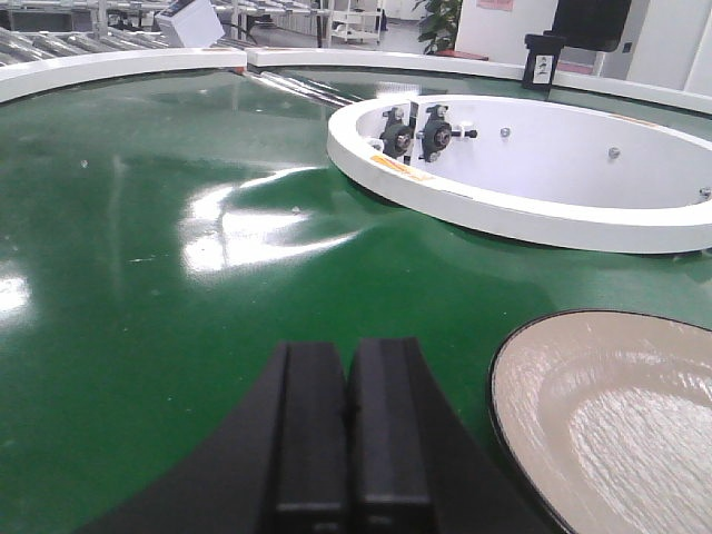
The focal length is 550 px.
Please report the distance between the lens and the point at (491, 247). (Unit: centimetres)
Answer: The point at (491, 247) sits about 52.3 cm away.
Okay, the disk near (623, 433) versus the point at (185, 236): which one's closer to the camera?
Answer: The closer one is the disk near (623, 433).
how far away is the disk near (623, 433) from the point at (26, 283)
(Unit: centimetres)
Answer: Roughly 39.9 cm in a straight line.
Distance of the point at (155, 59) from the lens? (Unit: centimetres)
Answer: It's roughly 108.6 cm from the lens.
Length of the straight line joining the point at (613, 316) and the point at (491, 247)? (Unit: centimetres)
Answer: My estimate is 18.1 cm.
